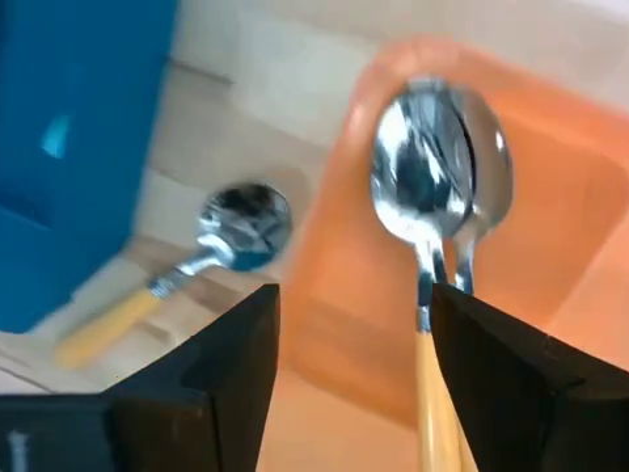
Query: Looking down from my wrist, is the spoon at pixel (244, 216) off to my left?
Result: yes
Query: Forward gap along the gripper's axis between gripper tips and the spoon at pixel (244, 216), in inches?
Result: approx. 3.3 in
